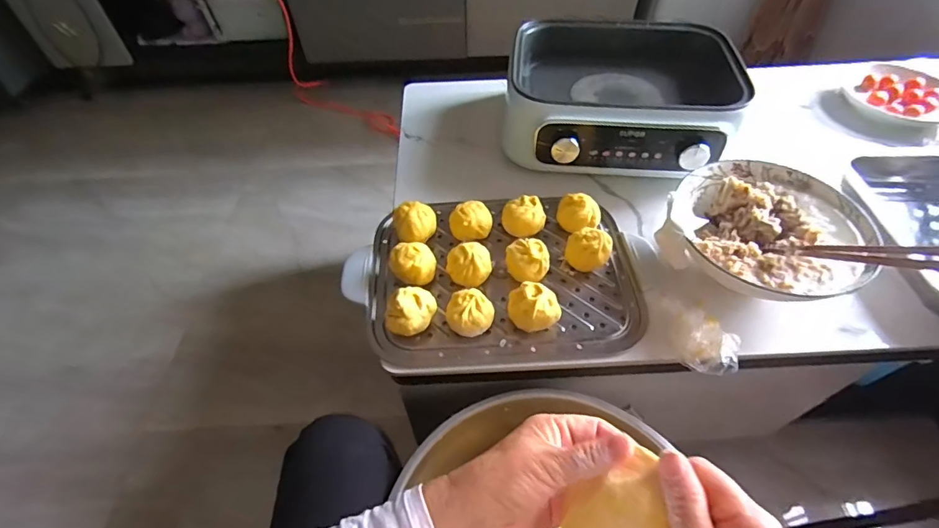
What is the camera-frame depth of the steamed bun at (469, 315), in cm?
48.9
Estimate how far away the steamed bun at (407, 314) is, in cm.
48.9
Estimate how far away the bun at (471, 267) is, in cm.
53.1
